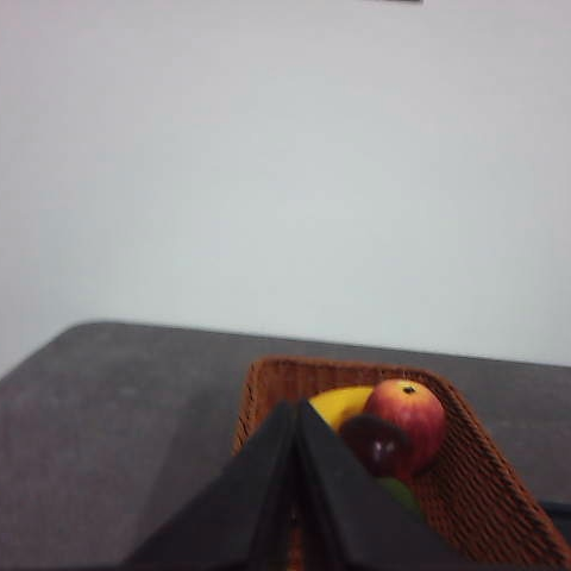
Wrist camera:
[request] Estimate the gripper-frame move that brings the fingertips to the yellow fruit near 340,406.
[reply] 3.9 cm right, 19.8 cm down, 30.8 cm forward.
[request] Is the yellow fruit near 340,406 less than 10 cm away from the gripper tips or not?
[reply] No.
